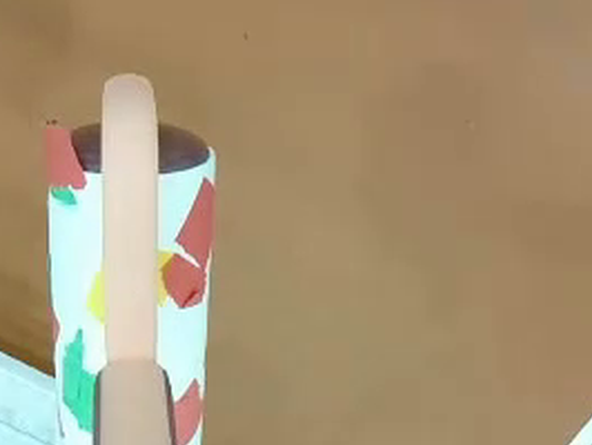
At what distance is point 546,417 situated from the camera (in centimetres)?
49.2

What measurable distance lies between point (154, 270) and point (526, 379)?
0.371 metres

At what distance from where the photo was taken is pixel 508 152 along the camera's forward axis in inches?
16.56

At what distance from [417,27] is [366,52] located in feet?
0.093

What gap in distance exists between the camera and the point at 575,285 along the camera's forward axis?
45.9 centimetres

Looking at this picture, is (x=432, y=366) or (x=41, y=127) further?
(x=432, y=366)

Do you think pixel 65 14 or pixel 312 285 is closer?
pixel 65 14

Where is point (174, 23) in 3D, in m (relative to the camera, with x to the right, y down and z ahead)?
(-0.056, -0.096, 0.377)

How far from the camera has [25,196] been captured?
39.9cm

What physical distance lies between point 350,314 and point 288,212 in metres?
0.070

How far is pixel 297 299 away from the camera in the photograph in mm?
438

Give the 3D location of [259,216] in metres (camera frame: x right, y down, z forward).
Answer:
(-0.019, -0.003, 0.418)

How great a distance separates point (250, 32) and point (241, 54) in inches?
0.46

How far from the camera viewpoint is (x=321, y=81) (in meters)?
0.396

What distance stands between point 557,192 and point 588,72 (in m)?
0.068

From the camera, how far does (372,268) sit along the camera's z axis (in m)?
0.437

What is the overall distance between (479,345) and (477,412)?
47mm

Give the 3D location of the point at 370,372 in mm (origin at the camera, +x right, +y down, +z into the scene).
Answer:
(44, 85, 461)

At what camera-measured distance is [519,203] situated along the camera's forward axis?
0.433m

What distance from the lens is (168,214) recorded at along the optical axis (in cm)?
17.2

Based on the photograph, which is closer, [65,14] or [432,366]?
[65,14]
